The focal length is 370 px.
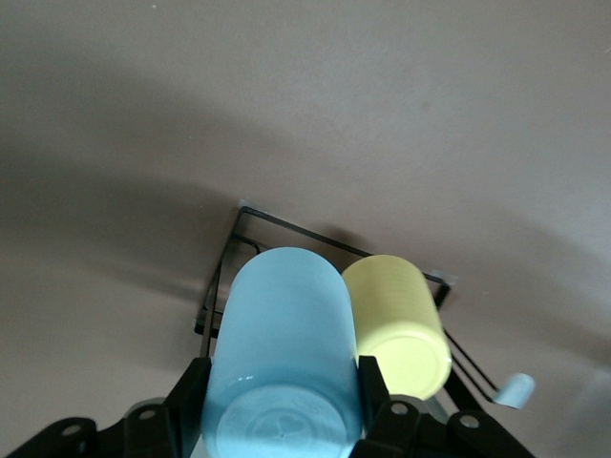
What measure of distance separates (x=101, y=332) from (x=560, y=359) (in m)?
0.543

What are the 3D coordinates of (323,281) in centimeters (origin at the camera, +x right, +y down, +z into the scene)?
(0.7, 2.4, 18.9)

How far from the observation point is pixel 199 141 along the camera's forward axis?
0.307 m

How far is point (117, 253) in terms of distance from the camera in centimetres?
32.9

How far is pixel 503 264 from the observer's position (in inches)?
15.97

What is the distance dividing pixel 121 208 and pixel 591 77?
0.443 meters

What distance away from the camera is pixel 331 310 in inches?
6.66

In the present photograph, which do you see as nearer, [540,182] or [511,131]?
[511,131]

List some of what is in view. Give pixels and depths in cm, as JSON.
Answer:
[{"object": "yellow cup", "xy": [397, 324], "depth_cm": 20.4}, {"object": "blue cup", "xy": [282, 353], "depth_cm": 13.5}]

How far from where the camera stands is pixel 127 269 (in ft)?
1.100

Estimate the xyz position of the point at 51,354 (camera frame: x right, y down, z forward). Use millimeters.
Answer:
(-247, 117, 352)

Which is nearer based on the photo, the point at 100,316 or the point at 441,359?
the point at 441,359

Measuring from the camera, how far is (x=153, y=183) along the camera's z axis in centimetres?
31.2

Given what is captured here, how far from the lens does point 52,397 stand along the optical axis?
369 millimetres

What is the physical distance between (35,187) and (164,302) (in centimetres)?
14.5

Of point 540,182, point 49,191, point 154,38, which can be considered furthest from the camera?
point 540,182

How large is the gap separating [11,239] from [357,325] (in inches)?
11.69

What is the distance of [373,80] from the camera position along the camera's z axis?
31.3 centimetres
